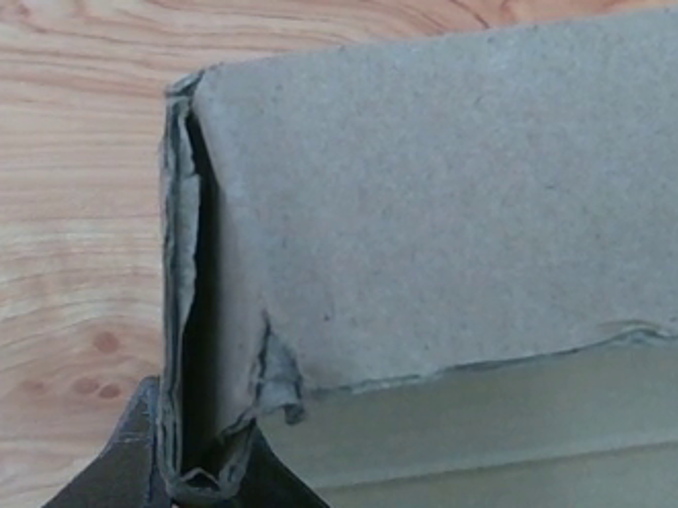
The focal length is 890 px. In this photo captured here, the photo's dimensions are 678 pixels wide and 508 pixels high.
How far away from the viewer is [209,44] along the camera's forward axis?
226 millimetres

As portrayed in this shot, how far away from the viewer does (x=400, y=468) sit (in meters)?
0.189

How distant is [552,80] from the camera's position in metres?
0.094

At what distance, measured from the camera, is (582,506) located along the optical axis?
0.193 metres

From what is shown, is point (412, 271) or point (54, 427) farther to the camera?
point (54, 427)

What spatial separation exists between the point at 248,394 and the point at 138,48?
0.527 feet

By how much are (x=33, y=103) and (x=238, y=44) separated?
0.054m

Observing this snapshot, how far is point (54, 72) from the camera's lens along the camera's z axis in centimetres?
21.6

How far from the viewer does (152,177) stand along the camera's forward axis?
209mm

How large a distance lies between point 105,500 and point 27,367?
0.109 meters

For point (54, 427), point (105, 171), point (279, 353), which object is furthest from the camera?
point (105, 171)

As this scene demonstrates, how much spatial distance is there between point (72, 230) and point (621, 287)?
0.473ft

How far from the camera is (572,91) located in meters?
0.094

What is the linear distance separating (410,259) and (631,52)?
0.033 metres

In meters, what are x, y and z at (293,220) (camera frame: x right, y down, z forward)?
(-0.005, -0.003, 0.085)

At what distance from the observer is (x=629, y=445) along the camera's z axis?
0.199 m

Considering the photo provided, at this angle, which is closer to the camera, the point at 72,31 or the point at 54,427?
the point at 54,427

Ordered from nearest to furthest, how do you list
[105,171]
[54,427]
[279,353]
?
[279,353], [54,427], [105,171]

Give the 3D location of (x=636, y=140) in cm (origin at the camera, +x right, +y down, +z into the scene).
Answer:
(2.9, -1.1, 9.3)

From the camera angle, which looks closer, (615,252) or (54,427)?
(615,252)

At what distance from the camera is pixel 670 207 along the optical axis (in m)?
0.091

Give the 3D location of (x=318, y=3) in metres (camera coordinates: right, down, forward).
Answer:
(-0.006, -0.065, 0.235)

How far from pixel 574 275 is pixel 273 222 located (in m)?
0.028
